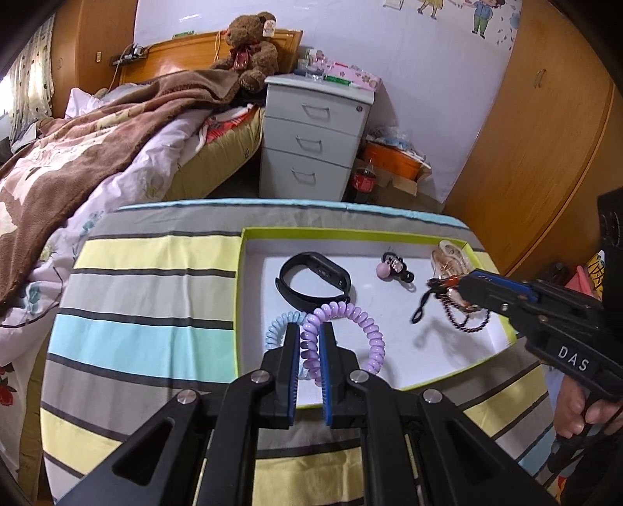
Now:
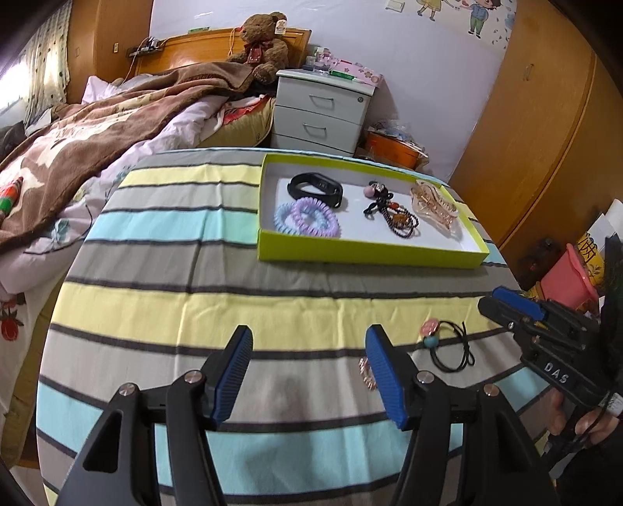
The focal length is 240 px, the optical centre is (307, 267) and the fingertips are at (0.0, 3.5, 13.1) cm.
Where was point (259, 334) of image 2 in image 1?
[258, 496]
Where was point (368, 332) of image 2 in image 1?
out of view
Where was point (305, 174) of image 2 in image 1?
[298, 255]
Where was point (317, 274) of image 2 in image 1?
[319, 424]
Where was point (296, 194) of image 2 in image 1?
[288, 295]
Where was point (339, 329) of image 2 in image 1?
[344, 482]
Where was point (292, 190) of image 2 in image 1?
[283, 288]
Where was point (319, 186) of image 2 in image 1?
[319, 272]
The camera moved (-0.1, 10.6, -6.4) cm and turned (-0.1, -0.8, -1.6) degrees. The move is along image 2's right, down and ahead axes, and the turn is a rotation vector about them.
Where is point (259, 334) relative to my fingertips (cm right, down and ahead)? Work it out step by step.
Match in image 1: (258, 496)
Lens distortion: too large to triangulate
Estimated depth ≈ 16.7 cm
Right of the camera ≈ -3.5 cm
Down from the camera ≈ 4.8 cm
From the fingertips = (right, down, depth) - fingertips = (-3.5, 4.8, 16.7) - (0.0, 3.5, 13.1) = (-3.5, 1.3, 3.6) cm
Would closing now pinch that exact spot? no
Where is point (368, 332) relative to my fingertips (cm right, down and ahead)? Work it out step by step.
Match in image 1: out of view, so can't triangulate
Estimated depth ≈ 11.6 cm
Right of the camera ≈ 3.1 cm
Down from the camera ≈ 3.3 cm
From the fingertips = (right, down, depth) - fingertips = (3.1, 3.3, 11.6) - (0.0, 3.5, 13.1) = (3.1, -0.2, -1.5) cm
Would closing now pinch that exact spot? maybe
